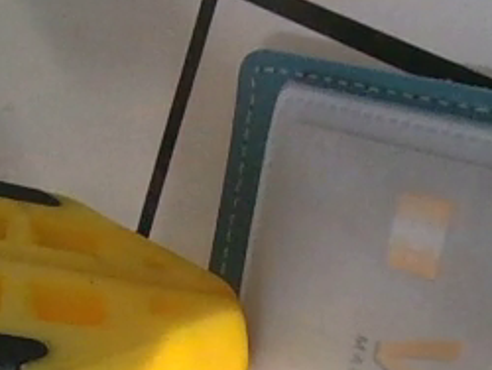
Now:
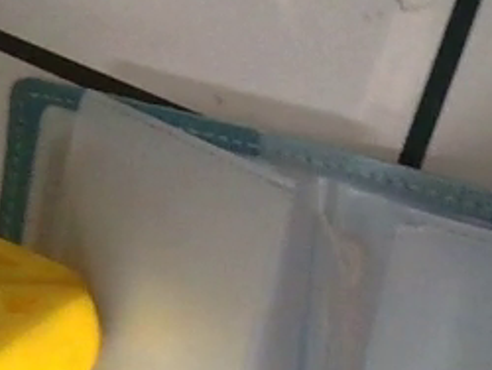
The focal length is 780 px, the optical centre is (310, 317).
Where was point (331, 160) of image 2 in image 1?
out of view
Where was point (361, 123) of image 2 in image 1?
out of view
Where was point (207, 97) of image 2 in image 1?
out of view
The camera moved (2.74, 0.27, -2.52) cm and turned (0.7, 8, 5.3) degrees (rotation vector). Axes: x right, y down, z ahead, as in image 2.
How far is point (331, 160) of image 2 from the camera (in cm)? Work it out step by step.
Match in image 1: out of view, so can't triangulate
Depth: about 12.2 cm
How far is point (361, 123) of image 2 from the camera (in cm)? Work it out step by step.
Match in image 1: out of view, so can't triangulate
Depth: about 12.0 cm
